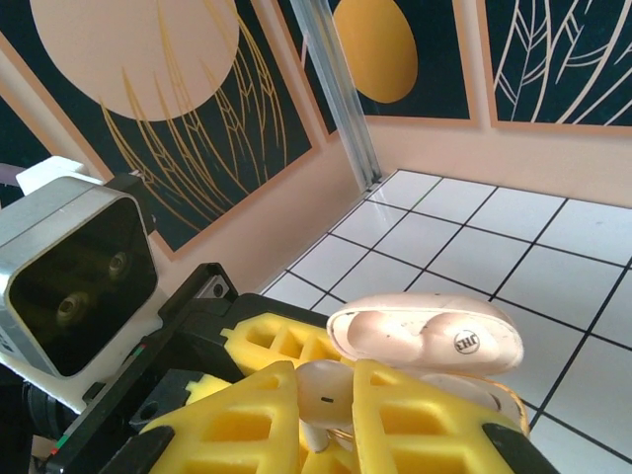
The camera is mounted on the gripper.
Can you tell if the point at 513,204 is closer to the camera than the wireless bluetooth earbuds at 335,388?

No

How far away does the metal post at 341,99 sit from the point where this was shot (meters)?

0.706 meters

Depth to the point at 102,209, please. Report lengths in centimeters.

11.3 centimeters

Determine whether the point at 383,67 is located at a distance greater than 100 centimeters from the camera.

No

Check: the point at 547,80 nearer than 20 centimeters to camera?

No

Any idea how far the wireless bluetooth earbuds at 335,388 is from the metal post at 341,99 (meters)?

0.684 meters

